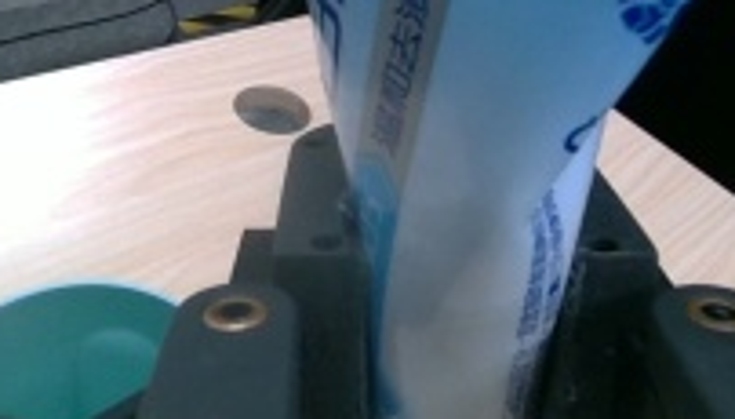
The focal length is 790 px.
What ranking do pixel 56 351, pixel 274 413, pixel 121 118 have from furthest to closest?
pixel 121 118 → pixel 56 351 → pixel 274 413

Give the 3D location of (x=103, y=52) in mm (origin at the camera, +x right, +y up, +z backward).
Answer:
(-539, 320, -1581)

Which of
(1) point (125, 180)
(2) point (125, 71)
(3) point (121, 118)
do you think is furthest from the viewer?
(2) point (125, 71)

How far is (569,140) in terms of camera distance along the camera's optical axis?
6.6 centimetres

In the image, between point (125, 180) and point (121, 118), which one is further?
point (121, 118)

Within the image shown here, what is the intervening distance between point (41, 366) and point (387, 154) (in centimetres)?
22.0

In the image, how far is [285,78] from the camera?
20.83 inches

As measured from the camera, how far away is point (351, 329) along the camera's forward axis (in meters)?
0.080

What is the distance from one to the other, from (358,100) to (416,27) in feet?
0.034

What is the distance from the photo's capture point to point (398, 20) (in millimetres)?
62

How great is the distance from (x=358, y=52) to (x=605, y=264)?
0.110 feet

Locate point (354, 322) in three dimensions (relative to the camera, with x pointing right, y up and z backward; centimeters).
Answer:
(-0.1, -1.1, -8.0)

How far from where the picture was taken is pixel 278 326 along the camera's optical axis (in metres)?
0.071

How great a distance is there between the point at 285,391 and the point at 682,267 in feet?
1.552

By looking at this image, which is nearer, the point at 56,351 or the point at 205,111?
the point at 56,351

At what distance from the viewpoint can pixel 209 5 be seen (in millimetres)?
1835

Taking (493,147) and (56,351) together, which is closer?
(493,147)

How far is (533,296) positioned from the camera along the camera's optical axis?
0.077m

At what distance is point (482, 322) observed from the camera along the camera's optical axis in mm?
77

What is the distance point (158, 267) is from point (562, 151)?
0.342m

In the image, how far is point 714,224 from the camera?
1.758 feet

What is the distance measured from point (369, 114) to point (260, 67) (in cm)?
47.6

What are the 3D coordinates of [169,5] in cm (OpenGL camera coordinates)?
(-45.9, 47.1, -178.4)
